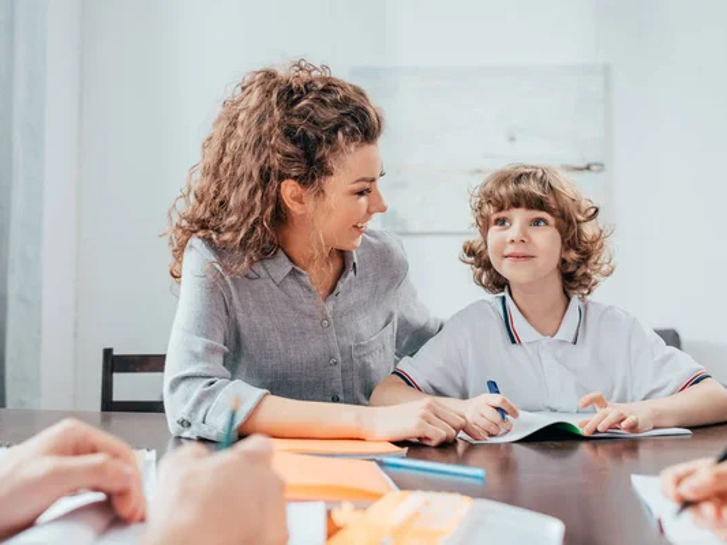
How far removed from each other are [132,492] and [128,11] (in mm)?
3645

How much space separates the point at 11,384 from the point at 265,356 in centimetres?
208

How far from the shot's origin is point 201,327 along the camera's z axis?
1206 mm

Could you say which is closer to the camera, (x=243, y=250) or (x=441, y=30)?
(x=243, y=250)

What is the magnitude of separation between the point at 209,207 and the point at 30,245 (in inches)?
81.3

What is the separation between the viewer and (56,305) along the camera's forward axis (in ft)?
11.7

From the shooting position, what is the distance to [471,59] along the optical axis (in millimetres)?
3797

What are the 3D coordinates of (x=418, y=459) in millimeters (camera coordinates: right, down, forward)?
(65, 223, 919)

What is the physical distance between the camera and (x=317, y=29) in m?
3.84

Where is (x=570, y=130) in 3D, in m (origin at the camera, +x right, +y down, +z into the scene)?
(1.00, -0.69, 3.74)

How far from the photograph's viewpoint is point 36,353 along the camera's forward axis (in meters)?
3.14

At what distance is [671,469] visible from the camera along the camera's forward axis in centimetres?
64

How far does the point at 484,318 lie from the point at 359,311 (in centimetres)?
28

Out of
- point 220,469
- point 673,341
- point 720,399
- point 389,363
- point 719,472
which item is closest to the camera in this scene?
point 220,469

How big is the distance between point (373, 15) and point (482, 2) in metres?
0.54

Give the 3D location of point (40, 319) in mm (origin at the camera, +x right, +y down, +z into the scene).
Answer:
(-1331, 194, 3202)

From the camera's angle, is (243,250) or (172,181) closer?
(243,250)

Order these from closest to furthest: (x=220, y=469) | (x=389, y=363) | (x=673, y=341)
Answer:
1. (x=220, y=469)
2. (x=389, y=363)
3. (x=673, y=341)

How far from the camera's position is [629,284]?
3.75m

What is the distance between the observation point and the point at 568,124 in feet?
12.3

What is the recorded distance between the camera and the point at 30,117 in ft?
10.3

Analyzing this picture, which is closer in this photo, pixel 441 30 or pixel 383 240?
pixel 383 240

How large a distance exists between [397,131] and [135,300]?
152 centimetres
